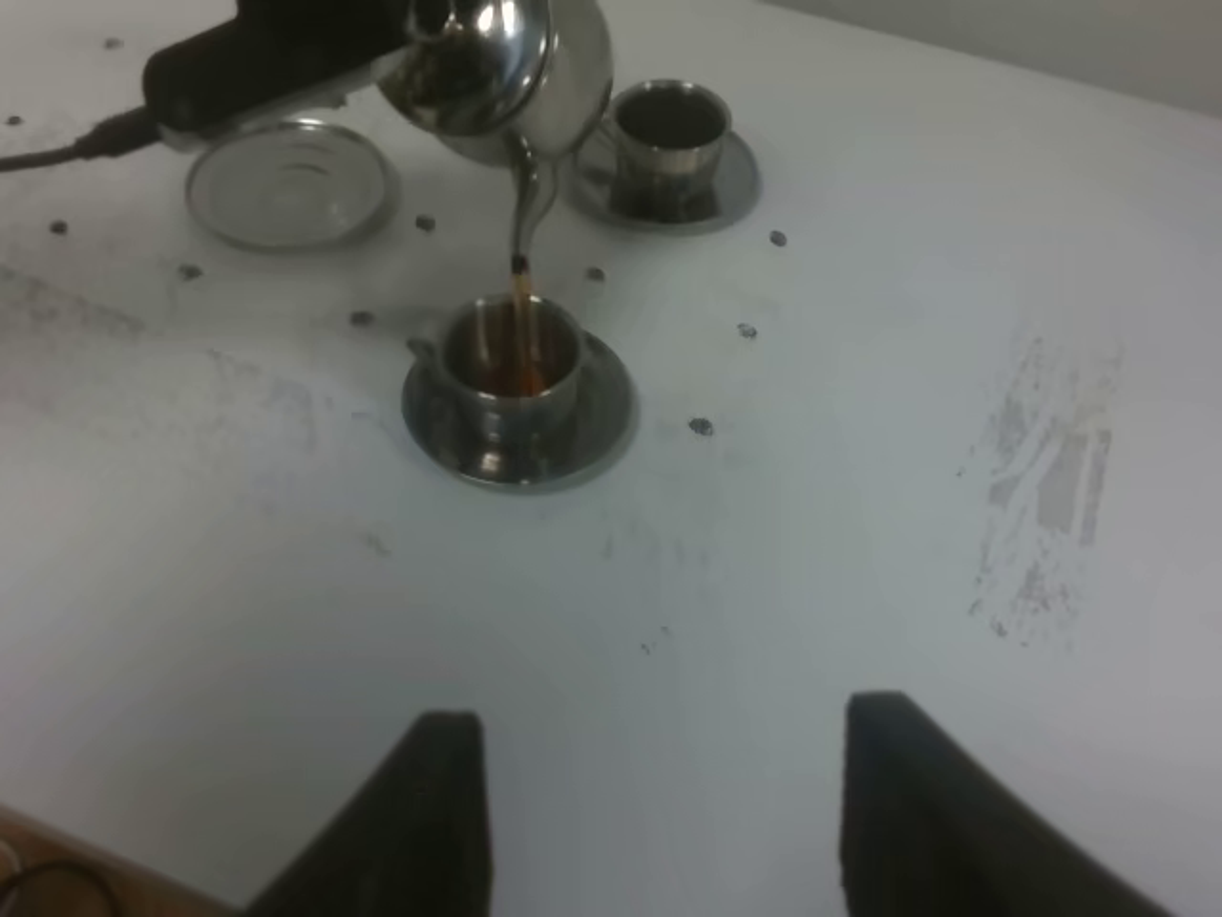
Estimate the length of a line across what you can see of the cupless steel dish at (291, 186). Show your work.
True size ≈ 9.9 cm
Edges: (186, 185), (396, 185)
Size in the image = 396 − 186 = 210 px
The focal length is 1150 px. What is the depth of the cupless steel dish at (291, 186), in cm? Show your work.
Distance = focal length × true size ÷ size in the image = 1150 × 9.9 ÷ 210 = 54.2 cm
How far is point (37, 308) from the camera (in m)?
0.506
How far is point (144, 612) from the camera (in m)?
0.412
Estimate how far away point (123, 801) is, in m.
0.099
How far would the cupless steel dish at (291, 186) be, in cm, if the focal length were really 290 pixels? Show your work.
Distance = focal length × true size ÷ size in the image = 290 × 9.9 ÷ 210 = 13.7 cm
